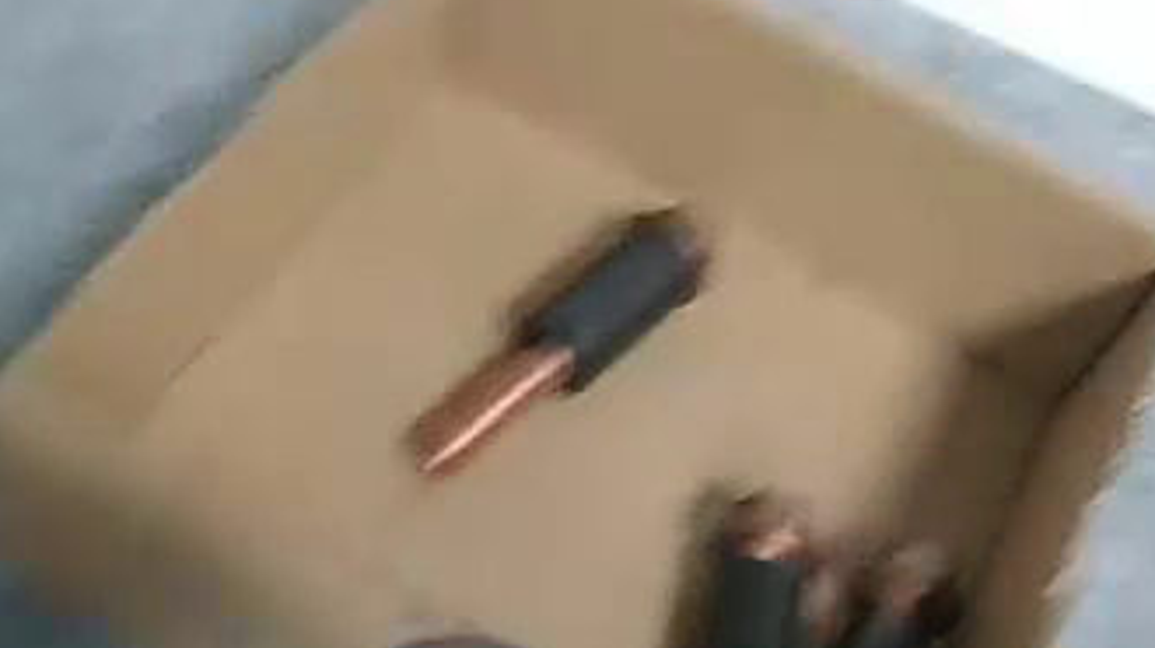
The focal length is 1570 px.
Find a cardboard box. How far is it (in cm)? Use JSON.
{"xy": [915, 348], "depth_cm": 33.3}
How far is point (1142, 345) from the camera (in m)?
0.29
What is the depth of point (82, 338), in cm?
24.4
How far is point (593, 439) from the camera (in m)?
0.31
